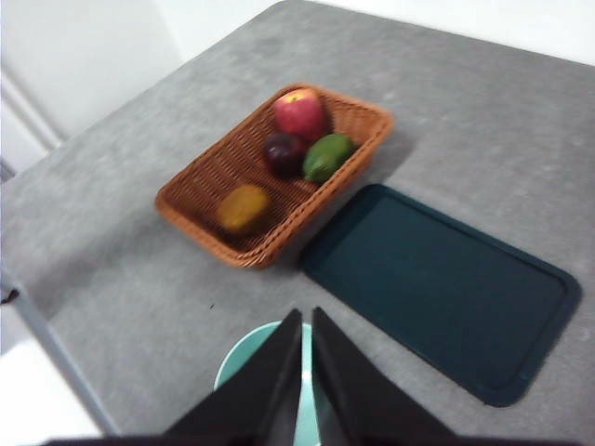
left or right from the gripper to the golden fruit: left
side shift to align with the plate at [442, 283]: right by 5.8 inches
TCP approach offset of the golden fruit: 14.8 inches
sensor-to-plate distance: 17.8 inches
